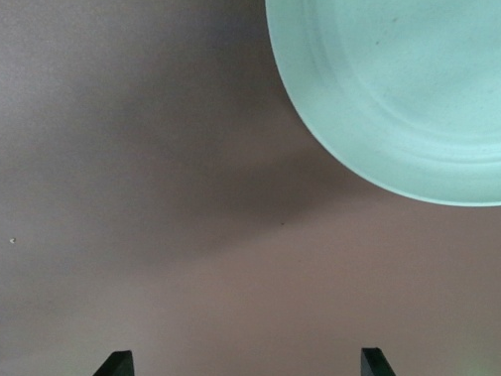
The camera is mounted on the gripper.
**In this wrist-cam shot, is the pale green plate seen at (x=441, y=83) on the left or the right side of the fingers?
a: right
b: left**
a

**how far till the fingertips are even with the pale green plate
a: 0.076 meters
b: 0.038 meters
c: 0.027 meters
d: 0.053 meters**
d

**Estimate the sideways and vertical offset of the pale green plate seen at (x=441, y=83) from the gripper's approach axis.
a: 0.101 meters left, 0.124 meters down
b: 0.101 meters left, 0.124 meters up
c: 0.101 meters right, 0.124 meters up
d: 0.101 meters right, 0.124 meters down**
c

